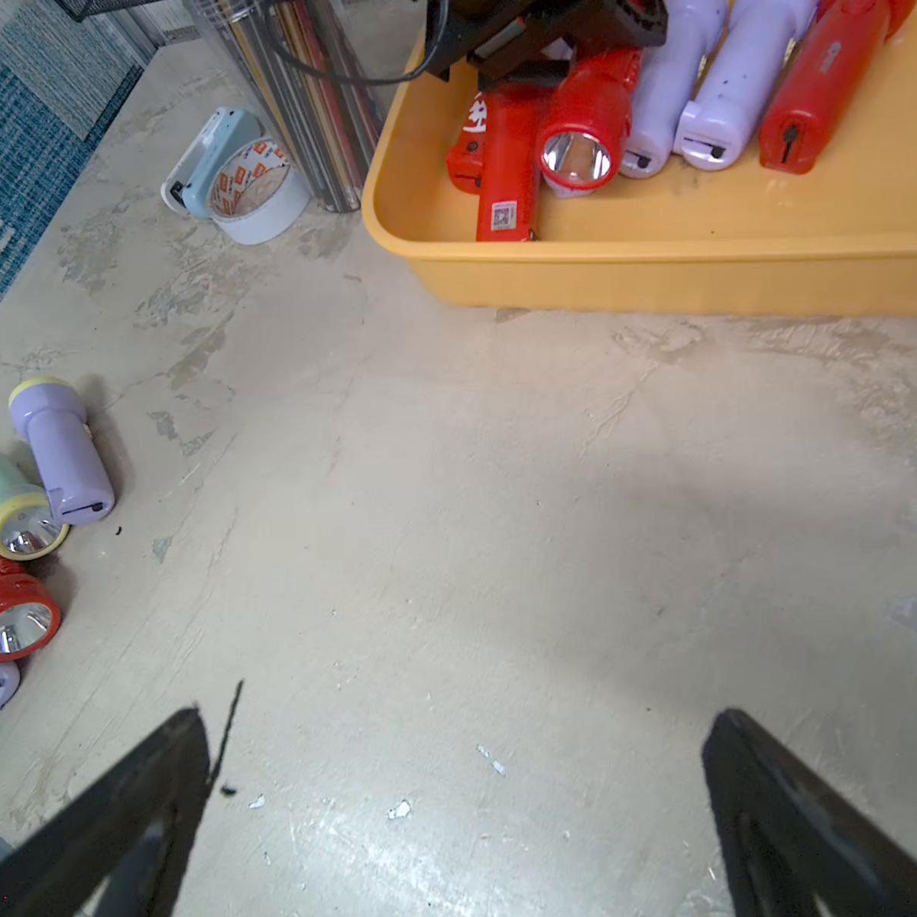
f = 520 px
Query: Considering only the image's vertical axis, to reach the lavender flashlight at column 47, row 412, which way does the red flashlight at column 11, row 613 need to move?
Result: up
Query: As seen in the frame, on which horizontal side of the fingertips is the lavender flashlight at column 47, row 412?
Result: left
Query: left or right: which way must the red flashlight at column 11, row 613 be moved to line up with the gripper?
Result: right
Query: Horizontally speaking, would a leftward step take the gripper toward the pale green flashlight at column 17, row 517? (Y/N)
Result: Y
